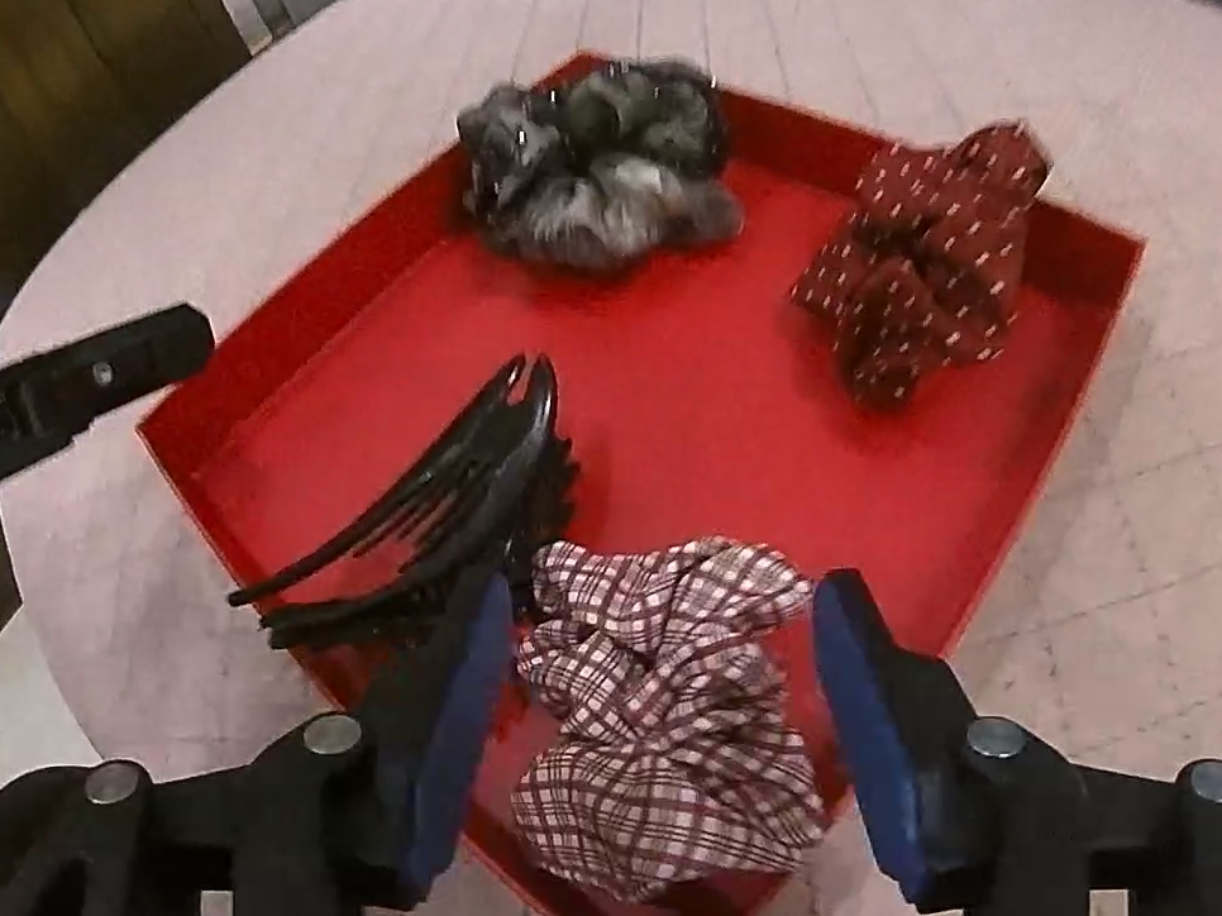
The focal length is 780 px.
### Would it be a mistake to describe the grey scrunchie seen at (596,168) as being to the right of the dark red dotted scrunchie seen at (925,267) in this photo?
yes

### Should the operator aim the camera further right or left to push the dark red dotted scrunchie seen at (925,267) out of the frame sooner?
left

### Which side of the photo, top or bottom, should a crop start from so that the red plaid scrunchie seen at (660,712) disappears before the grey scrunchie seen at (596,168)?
bottom

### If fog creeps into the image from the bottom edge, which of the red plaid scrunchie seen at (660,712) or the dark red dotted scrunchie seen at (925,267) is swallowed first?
the red plaid scrunchie

